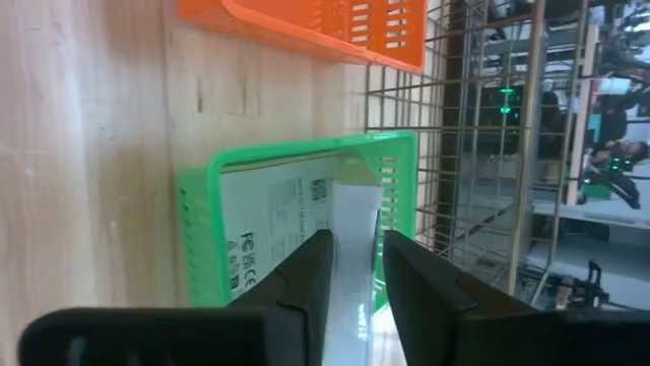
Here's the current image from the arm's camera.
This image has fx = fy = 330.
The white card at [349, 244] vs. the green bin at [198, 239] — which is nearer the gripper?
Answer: The white card
